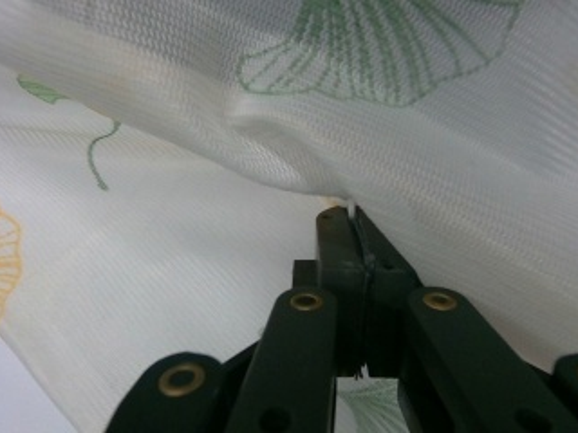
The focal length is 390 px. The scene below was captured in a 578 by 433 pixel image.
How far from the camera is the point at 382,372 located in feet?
0.244

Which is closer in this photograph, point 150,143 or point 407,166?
point 407,166

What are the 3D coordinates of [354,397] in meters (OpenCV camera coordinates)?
(0.017, 0.047, 0.099)

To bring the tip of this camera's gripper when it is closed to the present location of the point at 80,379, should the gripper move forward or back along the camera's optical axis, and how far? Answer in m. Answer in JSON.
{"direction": "forward", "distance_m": 0.025}

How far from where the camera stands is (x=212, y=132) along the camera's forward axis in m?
0.098

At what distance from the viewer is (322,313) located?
0.204 feet

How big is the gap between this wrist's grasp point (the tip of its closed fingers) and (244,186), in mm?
33

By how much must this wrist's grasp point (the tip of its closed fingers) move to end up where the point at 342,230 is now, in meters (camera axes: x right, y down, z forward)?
(-0.005, -0.003, -0.025)

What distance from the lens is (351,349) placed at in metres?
0.074

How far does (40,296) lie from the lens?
0.144 m

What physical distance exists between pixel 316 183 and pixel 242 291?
1.67 inches

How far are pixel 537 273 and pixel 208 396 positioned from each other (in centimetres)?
7.6

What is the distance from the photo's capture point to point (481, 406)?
0.138ft

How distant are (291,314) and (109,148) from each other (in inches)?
4.50

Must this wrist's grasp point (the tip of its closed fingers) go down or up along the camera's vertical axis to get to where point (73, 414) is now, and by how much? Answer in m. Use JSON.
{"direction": "down", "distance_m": 0.060}

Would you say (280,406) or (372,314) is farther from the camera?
(372,314)

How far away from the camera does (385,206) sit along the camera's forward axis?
0.297 ft

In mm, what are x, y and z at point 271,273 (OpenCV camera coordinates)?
(-4, 15, 107)

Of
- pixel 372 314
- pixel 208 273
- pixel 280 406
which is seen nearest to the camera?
pixel 280 406

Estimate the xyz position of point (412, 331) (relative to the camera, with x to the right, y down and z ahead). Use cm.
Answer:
(2.0, 1.8, 6.2)

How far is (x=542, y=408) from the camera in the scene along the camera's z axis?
0.041 m

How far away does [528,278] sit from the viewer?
0.086 metres

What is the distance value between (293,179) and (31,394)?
0.123 metres

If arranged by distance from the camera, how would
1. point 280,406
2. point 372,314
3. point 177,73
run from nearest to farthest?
point 280,406 → point 372,314 → point 177,73

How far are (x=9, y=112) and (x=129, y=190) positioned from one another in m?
0.057

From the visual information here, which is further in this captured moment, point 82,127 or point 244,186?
point 82,127

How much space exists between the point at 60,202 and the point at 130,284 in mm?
42
